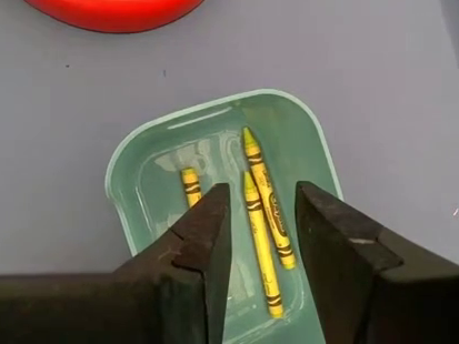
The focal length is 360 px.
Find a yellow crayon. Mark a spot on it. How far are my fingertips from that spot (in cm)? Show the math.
Where the fingertips would meet: pixel (261, 207), depth ≈ 10.9 cm
Yellow crayon: pixel (253, 154), depth ≈ 21.7 cm
Forward = object depth - fingertip depth = 21.7 - 10.9 = 10.8 cm
Right of the fingertips ≈ 0.6 cm
Down from the fingertips ≈ -1.3 cm
Distance = sqrt(forward^2 + right^2 + down^2) = sqrt(10.8^2 + 0.6^2 + (-1.3)^2) = 10.9 cm
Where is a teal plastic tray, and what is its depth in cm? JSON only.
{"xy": [191, 138], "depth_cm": 21.3}
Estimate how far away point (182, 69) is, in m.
0.217
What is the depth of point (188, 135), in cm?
21.1
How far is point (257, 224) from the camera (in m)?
0.216
